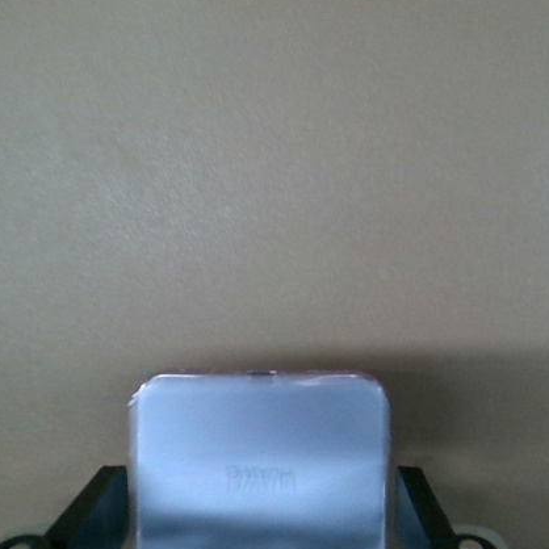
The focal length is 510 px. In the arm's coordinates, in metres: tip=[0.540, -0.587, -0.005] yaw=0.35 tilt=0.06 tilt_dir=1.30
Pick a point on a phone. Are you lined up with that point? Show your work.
Phone: pixel (260, 468)
Going straight down, the gripper lands at: (261, 483)
Error right in the picture ≈ 0.001 m
Error up in the picture ≈ 0.019 m
Picture right, in the arm's axes = (cos(yaw), sin(yaw)) = (cos(0.35), sin(0.35)) = (0.939, 0.343)
Picture up, in the arm's axes = (-sin(yaw), cos(yaw)) = (-0.343, 0.939)
Move = error right * picture right + error up * picture up = 0.001 * (0.939, 0.343) + 0.019 * (-0.343, 0.939) = (-0.006, 0.018) m
New position = tip + move = (0.540, -0.587) + (-0.006, 0.018) = (0.534, -0.569) m
Length of the move = sqrt((-0.006)^2 + 0.018^2) = 0.019 m
Lined up (within 0.02 m)? 0.019 < 0.02, so yes
